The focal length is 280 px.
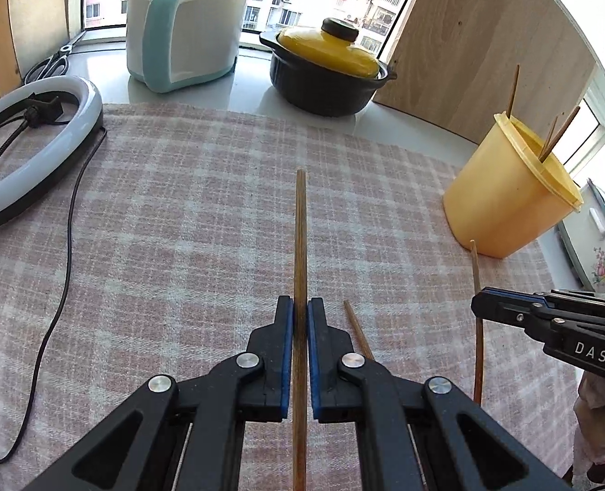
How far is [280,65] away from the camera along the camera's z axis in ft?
0.998

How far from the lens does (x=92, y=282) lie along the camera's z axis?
0.163m

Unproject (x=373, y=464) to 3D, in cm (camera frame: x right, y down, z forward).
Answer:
(1.5, 4.6, 4.5)

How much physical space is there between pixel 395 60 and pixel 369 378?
0.471m

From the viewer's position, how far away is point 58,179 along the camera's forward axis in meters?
0.180

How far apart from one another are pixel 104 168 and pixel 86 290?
123mm

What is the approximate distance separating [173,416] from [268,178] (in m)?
0.229

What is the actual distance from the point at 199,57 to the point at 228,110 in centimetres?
8.5

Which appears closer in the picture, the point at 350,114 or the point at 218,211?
the point at 218,211

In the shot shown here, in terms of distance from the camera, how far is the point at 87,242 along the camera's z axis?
0.175m

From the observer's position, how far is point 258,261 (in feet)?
0.705

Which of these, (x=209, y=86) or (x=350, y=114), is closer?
(x=209, y=86)

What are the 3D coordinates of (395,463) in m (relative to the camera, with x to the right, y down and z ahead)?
(0.020, 0.046, 0.043)

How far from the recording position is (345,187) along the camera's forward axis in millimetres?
286

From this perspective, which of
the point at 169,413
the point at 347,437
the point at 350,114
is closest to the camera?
the point at 169,413

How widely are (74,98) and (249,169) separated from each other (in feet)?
0.857

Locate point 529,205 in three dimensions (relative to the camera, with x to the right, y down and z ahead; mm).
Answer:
(227, -37, 212)

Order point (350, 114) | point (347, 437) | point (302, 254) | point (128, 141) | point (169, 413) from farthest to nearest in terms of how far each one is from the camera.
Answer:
point (350, 114) → point (128, 141) → point (347, 437) → point (302, 254) → point (169, 413)

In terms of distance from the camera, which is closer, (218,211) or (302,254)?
(302,254)

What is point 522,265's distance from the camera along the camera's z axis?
1.076 ft

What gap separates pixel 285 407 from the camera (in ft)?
0.225

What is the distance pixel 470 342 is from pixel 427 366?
6.6 cm

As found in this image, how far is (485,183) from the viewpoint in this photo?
0.249 metres
